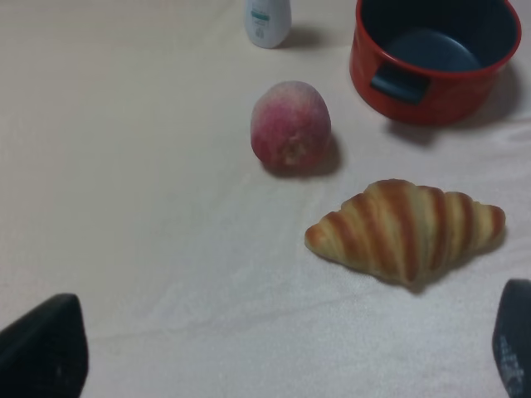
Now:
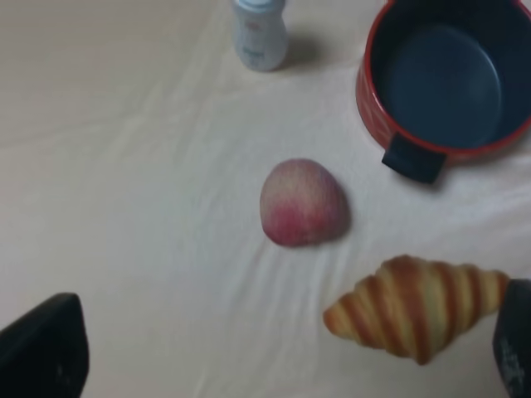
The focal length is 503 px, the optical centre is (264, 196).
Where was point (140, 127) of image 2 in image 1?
[151, 76]
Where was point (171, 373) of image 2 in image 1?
[135, 279]
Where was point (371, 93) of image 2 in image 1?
[360, 30]
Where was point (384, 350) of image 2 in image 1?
[373, 273]
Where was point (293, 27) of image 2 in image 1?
[296, 23]
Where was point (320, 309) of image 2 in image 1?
[304, 230]
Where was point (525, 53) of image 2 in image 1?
[500, 26]
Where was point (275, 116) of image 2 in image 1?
[275, 78]
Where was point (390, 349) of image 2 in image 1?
[376, 260]
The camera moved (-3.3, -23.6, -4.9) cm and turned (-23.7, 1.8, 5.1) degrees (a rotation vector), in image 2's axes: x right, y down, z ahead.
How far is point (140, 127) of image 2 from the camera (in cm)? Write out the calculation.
In image 1: (151, 76)
Lens distortion: small
Corrected for the turn = (151, 76) rotated by (23.7, -1.8, -5.1) degrees = (84, -172)
Shift in y = -172 - 127 = -299 px
Pixels from centre = -172 - 196 = -368 px
Depth = (focal length * move down - pixels from centre * move ahead) / shift = (503 * (-23.6) - (-368) * (-4.9)) / (-299) = (-11870.8 - 1803.2) / (-299) = -13674 / (-299) = 45.7 cm
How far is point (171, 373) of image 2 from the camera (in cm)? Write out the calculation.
In image 1: (135, 279)
Lens distortion: small
Corrected for the turn = (135, 279) rotated by (23.7, -1.8, -5.1) degrees = (115, 80)
Shift in y = 80 - 373 = -293 px
Pixels from centre = 80 - 196 = -116 px
Depth = (focal length * move down - pixels from centre * move ahead) / shift = (503 * (-23.6) - (-116) * (-4.9)) / (-293) = (-11870.8 - 568.4) / (-293) = -12439.2 / (-293) = 42.5 cm
